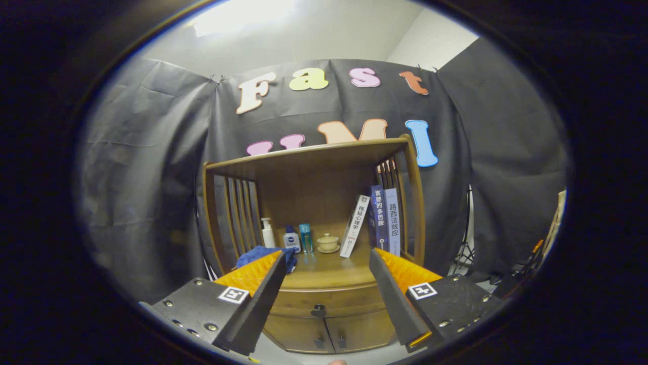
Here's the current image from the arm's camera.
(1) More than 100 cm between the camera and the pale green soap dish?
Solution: I don't see the pale green soap dish anywhere in the frame.
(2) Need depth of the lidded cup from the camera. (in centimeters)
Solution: approx. 57.0 cm
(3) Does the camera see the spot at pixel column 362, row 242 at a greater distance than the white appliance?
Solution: I don't see a white appliance.
